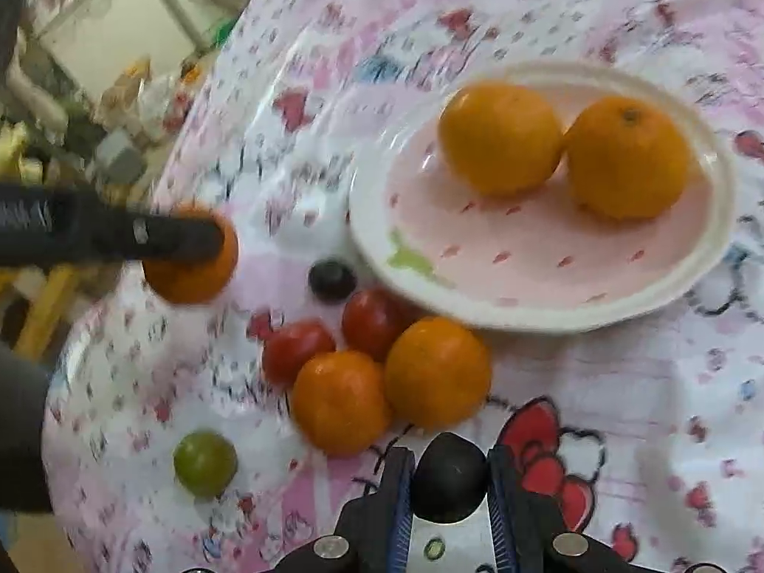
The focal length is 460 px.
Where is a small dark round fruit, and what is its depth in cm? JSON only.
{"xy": [331, 278], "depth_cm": 22.0}
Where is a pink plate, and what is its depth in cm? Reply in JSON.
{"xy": [532, 261], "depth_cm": 21.3}
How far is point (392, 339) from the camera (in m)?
0.20
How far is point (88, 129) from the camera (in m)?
1.43
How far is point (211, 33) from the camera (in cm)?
194.4
